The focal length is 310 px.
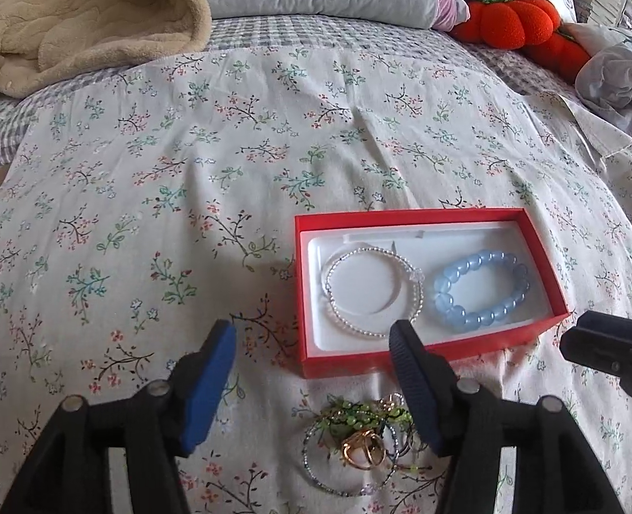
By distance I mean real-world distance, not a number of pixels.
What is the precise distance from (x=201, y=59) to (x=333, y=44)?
0.201 meters

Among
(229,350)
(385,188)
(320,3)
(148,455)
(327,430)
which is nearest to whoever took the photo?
(148,455)

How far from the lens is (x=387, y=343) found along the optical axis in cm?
17.0

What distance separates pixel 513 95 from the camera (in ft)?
1.315

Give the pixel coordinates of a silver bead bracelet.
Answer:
(374, 292)

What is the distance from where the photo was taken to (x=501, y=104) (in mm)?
383

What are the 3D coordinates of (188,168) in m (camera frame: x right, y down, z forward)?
(-0.125, -0.087, 0.280)

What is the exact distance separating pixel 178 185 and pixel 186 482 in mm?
250

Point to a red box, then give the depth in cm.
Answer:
(357, 363), 16.0 cm

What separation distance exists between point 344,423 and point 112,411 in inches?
5.62

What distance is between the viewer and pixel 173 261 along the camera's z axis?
0.743 feet

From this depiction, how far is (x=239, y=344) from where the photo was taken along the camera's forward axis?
0.645 ft

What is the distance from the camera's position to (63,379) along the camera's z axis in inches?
6.36

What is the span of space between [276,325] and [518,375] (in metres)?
0.182

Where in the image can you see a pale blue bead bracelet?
[483,295]

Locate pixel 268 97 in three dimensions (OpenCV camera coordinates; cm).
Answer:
(-6.1, -20.3, 35.6)

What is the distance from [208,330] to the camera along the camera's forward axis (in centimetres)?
20.0

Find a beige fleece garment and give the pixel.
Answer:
[56, 16]

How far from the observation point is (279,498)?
146 millimetres

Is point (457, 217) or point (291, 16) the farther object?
point (291, 16)

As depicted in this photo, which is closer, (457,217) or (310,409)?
(310,409)
